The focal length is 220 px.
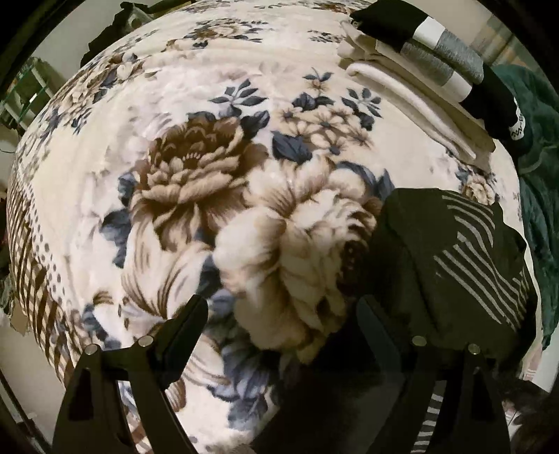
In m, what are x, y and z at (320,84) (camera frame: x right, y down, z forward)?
(0.060, -0.226, 0.261)

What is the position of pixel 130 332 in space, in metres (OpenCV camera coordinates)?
(-0.152, 0.098, 0.162)

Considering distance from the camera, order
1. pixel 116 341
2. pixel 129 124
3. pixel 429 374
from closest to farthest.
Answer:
pixel 429 374, pixel 116 341, pixel 129 124

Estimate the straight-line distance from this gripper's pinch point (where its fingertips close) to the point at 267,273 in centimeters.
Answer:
6.5

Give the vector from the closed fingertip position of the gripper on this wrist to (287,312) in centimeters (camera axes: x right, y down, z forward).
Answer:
(0.7, 3.6, 5.9)

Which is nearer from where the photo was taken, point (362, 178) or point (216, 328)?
point (216, 328)

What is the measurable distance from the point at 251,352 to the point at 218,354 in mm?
30

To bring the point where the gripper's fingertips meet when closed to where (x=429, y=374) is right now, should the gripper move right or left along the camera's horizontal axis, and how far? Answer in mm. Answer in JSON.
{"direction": "right", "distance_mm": 52}

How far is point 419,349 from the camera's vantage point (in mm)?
61

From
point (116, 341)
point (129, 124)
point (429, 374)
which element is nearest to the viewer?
point (429, 374)

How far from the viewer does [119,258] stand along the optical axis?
0.582 ft

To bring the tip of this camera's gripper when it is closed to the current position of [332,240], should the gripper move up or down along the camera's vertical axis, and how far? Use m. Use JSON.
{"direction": "up", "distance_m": 0.030}

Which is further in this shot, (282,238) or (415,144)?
(415,144)

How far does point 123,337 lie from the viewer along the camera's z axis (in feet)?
0.522

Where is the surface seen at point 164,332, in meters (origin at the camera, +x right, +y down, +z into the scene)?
(-0.049, 0.041, 0.074)

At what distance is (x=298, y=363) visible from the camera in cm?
17.9

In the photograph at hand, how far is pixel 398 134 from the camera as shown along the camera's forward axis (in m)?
0.259

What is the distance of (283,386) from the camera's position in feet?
0.559

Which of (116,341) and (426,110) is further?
(426,110)

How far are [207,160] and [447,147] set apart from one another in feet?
1.238

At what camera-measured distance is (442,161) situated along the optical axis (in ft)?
0.855

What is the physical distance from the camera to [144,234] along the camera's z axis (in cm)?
18.6

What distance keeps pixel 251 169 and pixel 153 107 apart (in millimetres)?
186

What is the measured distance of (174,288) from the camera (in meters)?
0.178

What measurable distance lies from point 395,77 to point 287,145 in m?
0.225

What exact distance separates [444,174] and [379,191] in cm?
14.9

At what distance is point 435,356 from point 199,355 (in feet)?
0.612
